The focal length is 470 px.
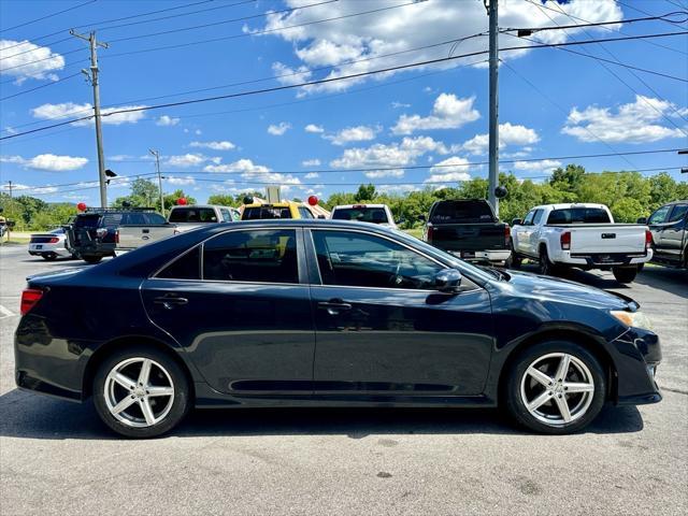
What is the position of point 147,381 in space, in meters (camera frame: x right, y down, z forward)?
(-1.41, 0.88, 3.35)

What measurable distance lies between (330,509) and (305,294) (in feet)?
4.47

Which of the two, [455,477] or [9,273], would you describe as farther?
[9,273]

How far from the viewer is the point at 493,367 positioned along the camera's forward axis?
3275 mm

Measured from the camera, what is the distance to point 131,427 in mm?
3354

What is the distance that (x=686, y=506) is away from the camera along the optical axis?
97.8 inches

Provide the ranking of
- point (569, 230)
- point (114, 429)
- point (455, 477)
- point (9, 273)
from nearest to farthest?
point (455, 477), point (114, 429), point (569, 230), point (9, 273)

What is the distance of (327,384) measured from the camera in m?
3.30

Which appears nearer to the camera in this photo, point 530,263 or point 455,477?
point 455,477

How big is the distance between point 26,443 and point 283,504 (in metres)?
2.09

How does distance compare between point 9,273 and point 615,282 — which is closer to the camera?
point 615,282

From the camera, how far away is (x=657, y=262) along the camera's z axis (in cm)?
1185

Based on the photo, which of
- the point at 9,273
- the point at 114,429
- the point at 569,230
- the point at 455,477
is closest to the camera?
the point at 455,477

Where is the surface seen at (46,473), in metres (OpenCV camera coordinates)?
(-1.86, 1.35, 2.92)

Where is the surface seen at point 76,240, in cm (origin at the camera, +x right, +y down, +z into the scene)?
(-895, -59, 1560)

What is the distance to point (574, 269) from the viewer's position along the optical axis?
13.3 m

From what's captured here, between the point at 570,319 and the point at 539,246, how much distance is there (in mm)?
8667

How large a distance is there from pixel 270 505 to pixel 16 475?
1671mm

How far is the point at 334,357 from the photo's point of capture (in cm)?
327

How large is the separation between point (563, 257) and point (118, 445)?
913 centimetres

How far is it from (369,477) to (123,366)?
190 cm

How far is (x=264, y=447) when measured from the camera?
3.22 metres

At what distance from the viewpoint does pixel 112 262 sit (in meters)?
3.46
